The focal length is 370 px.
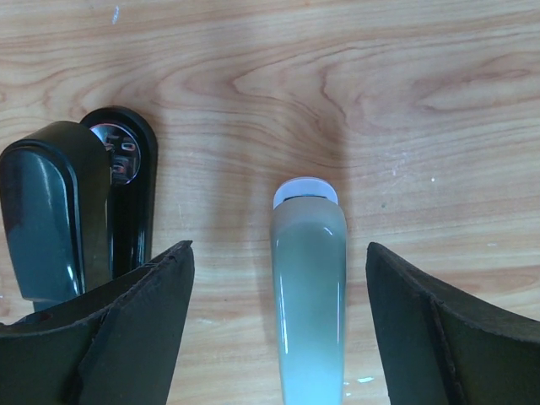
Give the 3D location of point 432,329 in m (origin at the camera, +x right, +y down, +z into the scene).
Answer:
(0.037, 0.029, 0.082)

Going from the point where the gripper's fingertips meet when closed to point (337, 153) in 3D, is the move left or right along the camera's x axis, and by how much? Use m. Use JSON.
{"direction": "right", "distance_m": 0.028}

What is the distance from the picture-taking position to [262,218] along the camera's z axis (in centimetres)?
17.8

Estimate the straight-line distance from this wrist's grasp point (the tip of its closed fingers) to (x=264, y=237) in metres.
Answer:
0.03

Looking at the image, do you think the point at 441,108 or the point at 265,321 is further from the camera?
the point at 265,321

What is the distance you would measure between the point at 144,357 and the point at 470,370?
7.7cm

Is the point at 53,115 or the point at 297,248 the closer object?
the point at 297,248

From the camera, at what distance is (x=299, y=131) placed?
0.545 ft

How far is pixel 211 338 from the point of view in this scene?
19.9cm

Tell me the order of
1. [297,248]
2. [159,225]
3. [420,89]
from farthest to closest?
1. [159,225]
2. [420,89]
3. [297,248]

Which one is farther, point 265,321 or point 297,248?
point 265,321

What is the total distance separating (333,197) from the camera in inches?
6.45

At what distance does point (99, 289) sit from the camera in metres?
0.10

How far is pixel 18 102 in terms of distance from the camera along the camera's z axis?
17.3 centimetres

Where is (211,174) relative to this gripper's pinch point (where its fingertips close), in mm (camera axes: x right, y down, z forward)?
(-32, -32, 26)

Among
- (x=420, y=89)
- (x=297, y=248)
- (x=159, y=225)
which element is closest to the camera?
(x=297, y=248)

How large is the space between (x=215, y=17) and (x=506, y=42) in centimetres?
12.4

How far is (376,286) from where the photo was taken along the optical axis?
13.0 centimetres

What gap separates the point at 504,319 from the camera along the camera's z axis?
74 millimetres

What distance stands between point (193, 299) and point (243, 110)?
0.10m

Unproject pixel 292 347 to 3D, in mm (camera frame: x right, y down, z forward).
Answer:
(9, 58, 145)

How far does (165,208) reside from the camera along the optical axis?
0.18 m

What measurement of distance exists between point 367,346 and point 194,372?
9.8 cm

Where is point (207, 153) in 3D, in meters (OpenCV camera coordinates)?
(-0.029, -0.023, 0.172)

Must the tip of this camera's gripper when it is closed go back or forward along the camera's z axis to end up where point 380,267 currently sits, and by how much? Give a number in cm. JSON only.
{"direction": "back", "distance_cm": 2.4}

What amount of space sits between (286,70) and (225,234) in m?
0.08
